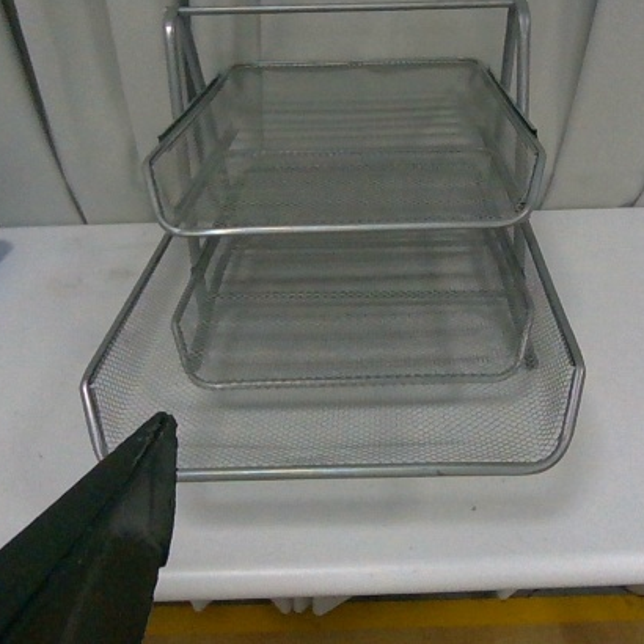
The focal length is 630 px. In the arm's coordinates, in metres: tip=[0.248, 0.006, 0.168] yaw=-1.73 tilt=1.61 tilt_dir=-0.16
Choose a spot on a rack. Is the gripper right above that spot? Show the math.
Rack: pixel (343, 226)
Spot straight below the gripper: below the picture
Error right in the picture ~ -0.021 m
Error up in the picture ~ 0.280 m
Picture right, in the arm's axes = (cos(yaw), sin(yaw)) = (cos(-1.73), sin(-1.73)) = (-0.159, -0.987)
Picture up, in the arm's axes = (-sin(yaw), cos(yaw)) = (0.987, -0.159)
Move = error right * picture right + error up * picture up = -0.021 * (-0.159, -0.987) + 0.280 * (0.987, -0.159) = (0.280, -0.024) m
Goal = tip + move = (0.248, 0.006) + (0.280, -0.024) = (0.528, -0.018) m
Length of the move = sqrt(0.280**2 + (-0.024)**2) = 0.281 m
Lined up (within 0.02 m)? 0.281 >= 0.02, so no
